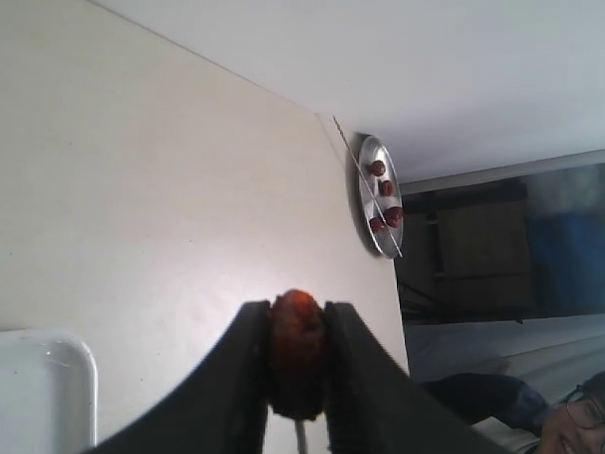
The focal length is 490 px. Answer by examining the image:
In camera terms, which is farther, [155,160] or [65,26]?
[155,160]

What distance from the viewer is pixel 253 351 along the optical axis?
9.2 cm

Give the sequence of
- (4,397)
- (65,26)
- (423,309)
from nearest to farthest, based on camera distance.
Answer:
(4,397), (65,26), (423,309)

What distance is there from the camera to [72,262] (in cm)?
29.1

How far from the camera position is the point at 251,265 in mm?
459

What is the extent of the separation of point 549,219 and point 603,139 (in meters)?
2.25

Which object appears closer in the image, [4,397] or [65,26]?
[4,397]

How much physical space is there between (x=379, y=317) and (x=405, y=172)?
0.55 metres

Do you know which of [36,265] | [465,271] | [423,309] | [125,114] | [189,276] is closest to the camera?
[36,265]

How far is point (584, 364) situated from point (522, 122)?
120.9 centimetres

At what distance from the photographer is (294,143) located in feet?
1.89

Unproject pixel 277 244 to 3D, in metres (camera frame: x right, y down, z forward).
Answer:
(-0.026, 0.018, 0.507)

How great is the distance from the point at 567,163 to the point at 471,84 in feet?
2.35

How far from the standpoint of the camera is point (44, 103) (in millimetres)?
287

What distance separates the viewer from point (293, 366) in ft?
0.33

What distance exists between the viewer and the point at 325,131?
2.200 feet

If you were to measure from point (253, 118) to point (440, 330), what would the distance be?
1692mm

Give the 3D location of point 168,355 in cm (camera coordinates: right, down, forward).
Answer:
(-9.5, 9.1, 35.0)

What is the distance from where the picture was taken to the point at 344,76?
0.53 metres

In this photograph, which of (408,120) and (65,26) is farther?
(408,120)

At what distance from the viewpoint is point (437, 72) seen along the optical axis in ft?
1.83

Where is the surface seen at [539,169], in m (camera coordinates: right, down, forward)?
(0.583, -0.144, 1.217)

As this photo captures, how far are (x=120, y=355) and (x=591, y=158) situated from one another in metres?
1.19
